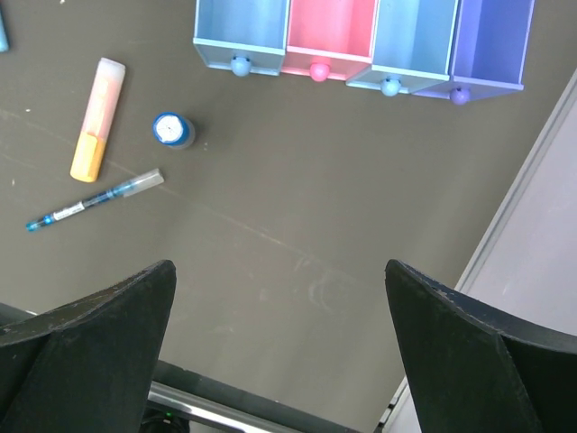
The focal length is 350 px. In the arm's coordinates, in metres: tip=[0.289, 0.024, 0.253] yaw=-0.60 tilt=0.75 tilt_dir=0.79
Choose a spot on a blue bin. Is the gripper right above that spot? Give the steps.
Blue bin: pixel (239, 33)
Where the gripper would land: (245, 208)
Error right in the image ≈ -0.007 m
Error up in the image ≈ 0.176 m
Image right, in the arm's axes = (cos(yaw), sin(yaw)) = (cos(-0.60), sin(-0.60)) = (0.825, -0.565)
Image up, in the arm's axes = (-sin(yaw), cos(yaw)) = (0.565, 0.825)
Move = error right * image right + error up * image up = -0.007 * (0.825, -0.565) + 0.176 * (0.565, 0.825) = (0.094, 0.149) m
Target = tip + move = (0.289, 0.024) + (0.094, 0.149) = (0.383, 0.173) m
Length of the move = sqrt(0.094^2 + 0.149^2) = 0.176 m
Lined up (within 0.02 m)? 0.176 >= 0.02, so no
